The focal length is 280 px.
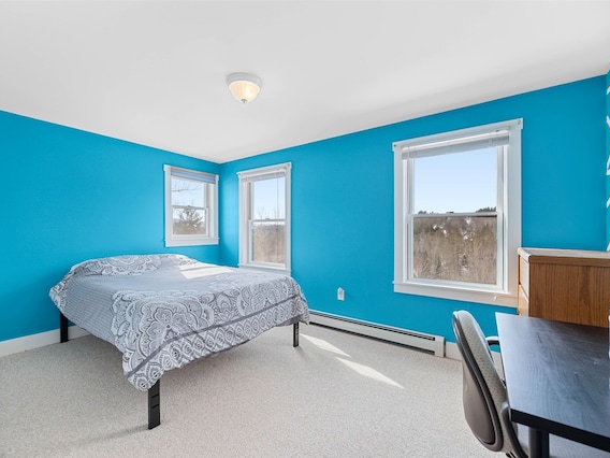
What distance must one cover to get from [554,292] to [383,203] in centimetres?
169

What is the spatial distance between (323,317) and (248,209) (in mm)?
2046

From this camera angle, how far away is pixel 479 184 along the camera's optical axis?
275 centimetres

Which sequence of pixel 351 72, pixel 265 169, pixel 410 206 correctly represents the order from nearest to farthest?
pixel 351 72
pixel 410 206
pixel 265 169

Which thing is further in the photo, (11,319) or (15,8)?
(11,319)

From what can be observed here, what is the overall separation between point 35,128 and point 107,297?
2.09 m

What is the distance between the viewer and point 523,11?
5.17 feet

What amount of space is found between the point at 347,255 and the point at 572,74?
7.98 feet

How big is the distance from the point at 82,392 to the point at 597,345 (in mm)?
3035

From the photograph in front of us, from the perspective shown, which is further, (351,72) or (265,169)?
(265,169)

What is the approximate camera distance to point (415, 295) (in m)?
2.98

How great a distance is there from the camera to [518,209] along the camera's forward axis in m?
2.49

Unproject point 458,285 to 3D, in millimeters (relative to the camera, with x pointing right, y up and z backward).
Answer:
(1473, -547, -2827)

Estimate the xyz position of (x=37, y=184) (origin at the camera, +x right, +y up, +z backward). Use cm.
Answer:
(-277, 46, -278)

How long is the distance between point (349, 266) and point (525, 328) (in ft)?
6.94

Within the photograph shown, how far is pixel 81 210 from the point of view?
310 cm

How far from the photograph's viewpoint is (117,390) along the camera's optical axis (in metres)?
2.07

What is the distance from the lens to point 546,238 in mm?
2392

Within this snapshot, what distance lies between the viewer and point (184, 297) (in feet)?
6.52

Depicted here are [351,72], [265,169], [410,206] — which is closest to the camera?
[351,72]

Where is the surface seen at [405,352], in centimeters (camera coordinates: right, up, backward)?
(97, -120, -282)

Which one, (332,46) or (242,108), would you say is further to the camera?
(242,108)

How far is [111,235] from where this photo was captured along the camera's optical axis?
133 inches
